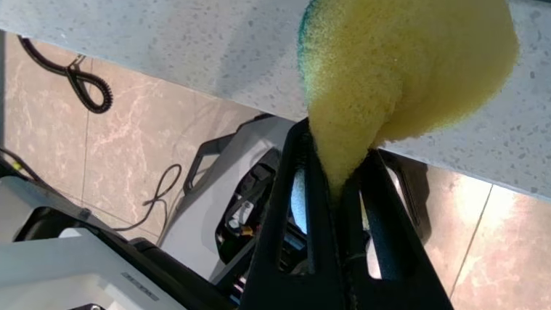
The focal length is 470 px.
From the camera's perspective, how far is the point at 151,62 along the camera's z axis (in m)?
0.35

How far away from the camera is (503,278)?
1.13 meters

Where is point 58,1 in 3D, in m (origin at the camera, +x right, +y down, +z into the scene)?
(-0.172, -0.121, 0.371)

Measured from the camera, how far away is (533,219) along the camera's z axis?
1.08 meters

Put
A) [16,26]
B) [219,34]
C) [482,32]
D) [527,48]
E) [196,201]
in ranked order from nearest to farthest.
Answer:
1. [482,32]
2. [527,48]
3. [219,34]
4. [16,26]
5. [196,201]

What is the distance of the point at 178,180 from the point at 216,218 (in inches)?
15.68

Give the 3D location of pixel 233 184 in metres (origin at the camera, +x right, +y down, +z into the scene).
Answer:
(-0.099, 0.069, 1.093)

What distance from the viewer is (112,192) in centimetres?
160.9

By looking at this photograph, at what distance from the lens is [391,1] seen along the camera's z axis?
0.353 ft

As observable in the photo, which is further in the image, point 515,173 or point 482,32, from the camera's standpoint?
point 515,173

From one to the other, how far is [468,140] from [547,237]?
3.224 feet

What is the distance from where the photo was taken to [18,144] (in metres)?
1.76

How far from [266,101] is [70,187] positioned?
1566 mm

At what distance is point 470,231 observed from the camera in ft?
3.76

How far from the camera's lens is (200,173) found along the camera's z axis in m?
1.17

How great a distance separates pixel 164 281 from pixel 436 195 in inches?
34.86

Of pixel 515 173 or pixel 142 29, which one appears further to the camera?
pixel 142 29

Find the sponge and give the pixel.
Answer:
(405, 37)
